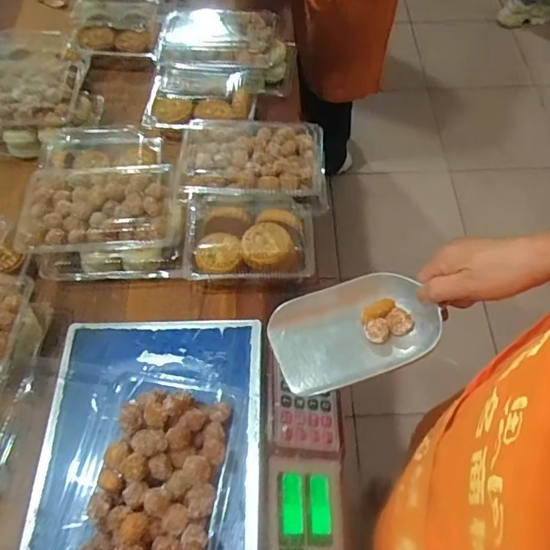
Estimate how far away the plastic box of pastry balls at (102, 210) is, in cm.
68.4
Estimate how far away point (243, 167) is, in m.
0.719
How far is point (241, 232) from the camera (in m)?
0.677
